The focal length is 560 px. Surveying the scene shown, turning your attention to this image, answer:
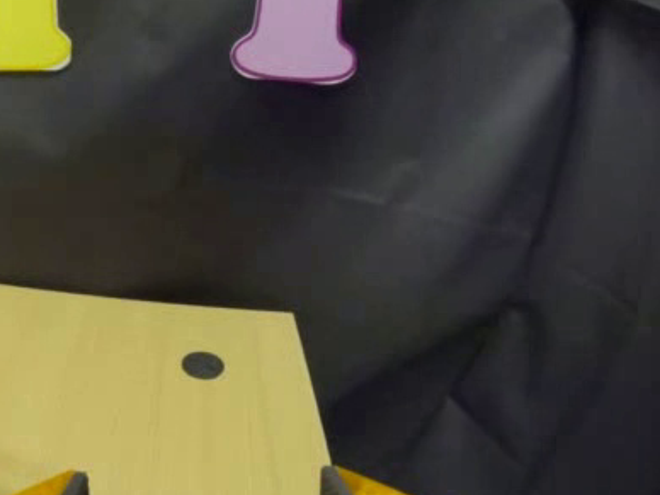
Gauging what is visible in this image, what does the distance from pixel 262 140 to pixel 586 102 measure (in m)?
0.54

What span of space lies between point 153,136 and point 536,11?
0.61m

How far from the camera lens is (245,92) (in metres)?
0.64

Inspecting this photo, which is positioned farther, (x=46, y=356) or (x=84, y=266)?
(x=84, y=266)

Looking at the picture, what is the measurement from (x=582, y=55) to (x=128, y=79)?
28.03 inches

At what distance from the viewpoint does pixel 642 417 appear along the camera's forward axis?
2.297 feet

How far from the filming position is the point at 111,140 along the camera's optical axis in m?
0.64

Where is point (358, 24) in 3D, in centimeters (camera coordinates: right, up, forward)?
(4.8, 31.6, 62.0)

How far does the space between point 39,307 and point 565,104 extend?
0.90 meters

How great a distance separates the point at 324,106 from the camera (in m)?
0.67

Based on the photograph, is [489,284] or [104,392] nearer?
[104,392]

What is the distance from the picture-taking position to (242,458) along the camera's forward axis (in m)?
0.52

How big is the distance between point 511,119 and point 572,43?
0.20 meters

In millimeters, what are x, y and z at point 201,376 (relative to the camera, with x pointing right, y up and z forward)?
(-156, -185, 634)

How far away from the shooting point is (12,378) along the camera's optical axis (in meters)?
0.54

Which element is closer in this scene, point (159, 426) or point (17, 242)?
point (159, 426)

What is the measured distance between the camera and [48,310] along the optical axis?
685mm

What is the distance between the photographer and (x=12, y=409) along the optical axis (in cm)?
49.7

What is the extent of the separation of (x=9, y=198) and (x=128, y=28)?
1.071 feet

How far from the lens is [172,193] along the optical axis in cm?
69.1

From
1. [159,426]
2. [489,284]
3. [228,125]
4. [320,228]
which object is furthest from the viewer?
[489,284]

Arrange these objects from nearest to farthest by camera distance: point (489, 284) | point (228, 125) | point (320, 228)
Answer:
1. point (228, 125)
2. point (320, 228)
3. point (489, 284)

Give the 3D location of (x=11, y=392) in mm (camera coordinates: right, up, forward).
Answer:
(-364, -199, 521)
